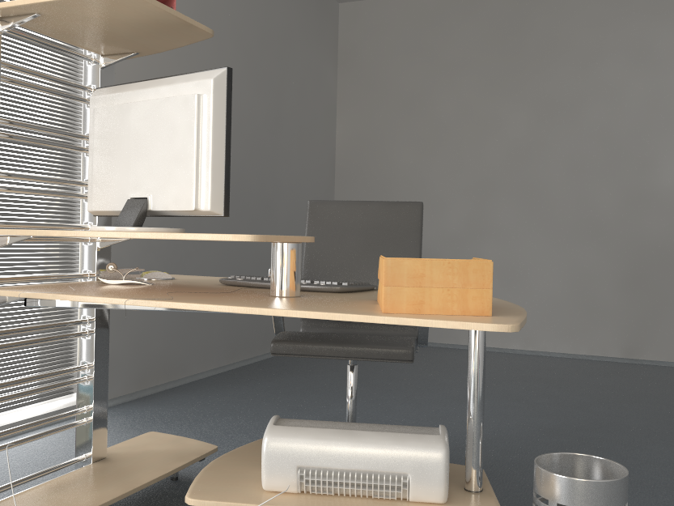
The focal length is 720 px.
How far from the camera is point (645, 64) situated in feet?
17.9

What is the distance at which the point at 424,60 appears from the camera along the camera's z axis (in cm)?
610

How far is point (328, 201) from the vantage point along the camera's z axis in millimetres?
3004

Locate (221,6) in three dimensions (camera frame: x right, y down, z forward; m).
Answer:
(-0.74, -1.58, 4.56)

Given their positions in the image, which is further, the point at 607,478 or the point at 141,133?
the point at 141,133

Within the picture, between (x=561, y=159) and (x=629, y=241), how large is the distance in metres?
0.81

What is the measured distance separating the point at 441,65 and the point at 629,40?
145 centimetres

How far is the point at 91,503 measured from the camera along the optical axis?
198 cm

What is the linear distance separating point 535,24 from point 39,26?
15.2ft

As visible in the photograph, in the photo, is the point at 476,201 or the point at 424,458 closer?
the point at 424,458

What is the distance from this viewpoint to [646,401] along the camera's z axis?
4.16m

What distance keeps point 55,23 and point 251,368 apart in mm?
3196

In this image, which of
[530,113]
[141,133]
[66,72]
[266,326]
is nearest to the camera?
[141,133]

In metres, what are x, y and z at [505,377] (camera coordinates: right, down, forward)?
(1.11, 0.82, 4.76)

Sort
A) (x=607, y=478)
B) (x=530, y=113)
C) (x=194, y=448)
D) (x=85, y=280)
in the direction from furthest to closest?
(x=530, y=113)
(x=194, y=448)
(x=85, y=280)
(x=607, y=478)

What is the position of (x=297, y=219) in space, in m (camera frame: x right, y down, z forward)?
(-0.32, -0.26, 5.72)

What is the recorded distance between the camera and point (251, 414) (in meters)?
3.58

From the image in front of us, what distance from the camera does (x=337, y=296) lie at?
1.89 m

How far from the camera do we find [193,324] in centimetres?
438

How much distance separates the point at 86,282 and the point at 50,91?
59 cm

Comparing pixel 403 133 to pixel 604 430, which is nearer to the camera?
pixel 604 430

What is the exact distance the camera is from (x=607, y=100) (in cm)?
557

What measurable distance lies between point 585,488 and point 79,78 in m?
2.98
